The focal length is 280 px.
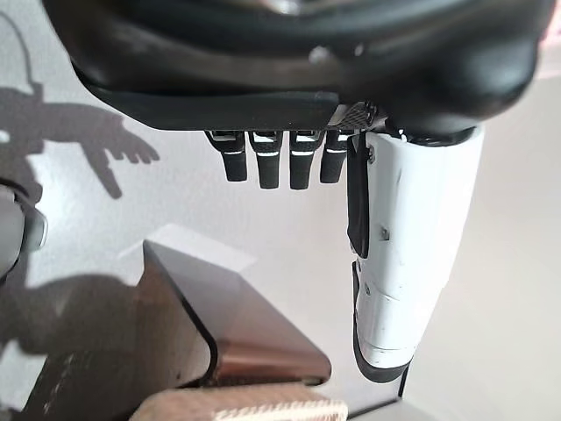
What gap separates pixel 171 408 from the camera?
0.875 ft

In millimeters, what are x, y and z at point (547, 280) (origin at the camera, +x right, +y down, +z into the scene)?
(979, 275, 1062)

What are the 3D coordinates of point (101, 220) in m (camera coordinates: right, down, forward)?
(-0.360, 0.026, 0.547)

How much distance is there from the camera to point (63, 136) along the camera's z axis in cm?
49.2

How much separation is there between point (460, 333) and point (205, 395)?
1369mm

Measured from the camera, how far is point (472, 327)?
125.7 cm

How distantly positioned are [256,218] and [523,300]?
112.4 centimetres

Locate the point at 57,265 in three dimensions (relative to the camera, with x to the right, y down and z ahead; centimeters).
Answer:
(-41.6, 10.5, 51.2)

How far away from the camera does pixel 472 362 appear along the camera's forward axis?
4.008ft

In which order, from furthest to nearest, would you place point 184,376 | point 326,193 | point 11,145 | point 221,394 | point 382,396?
point 382,396, point 326,193, point 184,376, point 11,145, point 221,394

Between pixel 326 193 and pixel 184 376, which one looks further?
pixel 326 193

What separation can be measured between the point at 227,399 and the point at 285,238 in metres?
0.587

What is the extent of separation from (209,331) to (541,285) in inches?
50.86

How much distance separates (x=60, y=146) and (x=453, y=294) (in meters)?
1.559

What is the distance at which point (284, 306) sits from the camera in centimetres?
90.6

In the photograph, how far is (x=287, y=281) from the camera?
0.906 meters

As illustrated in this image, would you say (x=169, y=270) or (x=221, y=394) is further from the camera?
(x=169, y=270)

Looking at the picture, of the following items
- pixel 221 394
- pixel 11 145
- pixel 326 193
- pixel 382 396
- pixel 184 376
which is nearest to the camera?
pixel 221 394

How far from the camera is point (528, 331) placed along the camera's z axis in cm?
108.1

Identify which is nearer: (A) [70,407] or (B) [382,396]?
(A) [70,407]

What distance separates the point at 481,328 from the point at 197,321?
133.1 centimetres

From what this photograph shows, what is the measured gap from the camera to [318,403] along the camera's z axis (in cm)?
36.3

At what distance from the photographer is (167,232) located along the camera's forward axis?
63.6 cm
